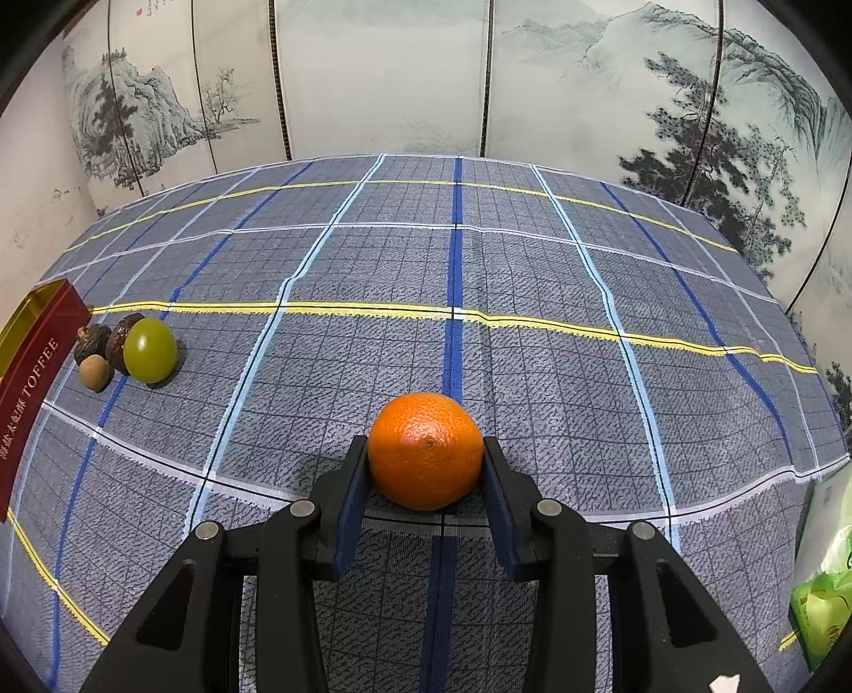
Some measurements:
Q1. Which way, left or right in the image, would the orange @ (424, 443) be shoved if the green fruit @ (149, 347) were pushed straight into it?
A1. Right

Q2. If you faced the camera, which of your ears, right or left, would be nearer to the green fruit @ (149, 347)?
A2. Right

